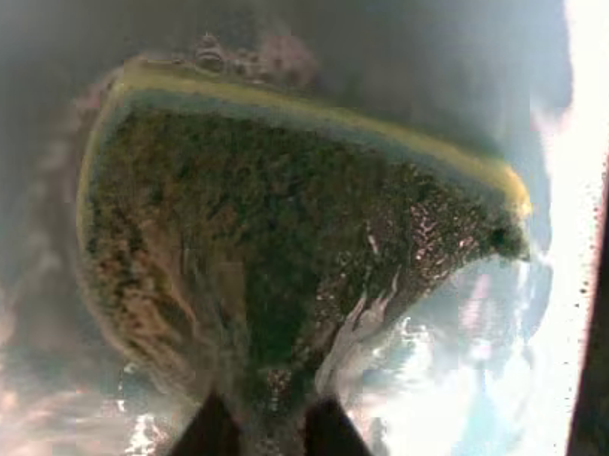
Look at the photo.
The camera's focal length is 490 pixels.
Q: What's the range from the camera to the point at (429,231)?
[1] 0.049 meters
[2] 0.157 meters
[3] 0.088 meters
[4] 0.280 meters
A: 3
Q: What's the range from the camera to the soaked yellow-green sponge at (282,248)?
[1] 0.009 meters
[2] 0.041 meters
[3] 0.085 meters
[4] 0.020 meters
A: 3
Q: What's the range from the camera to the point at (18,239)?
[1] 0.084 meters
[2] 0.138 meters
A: 1
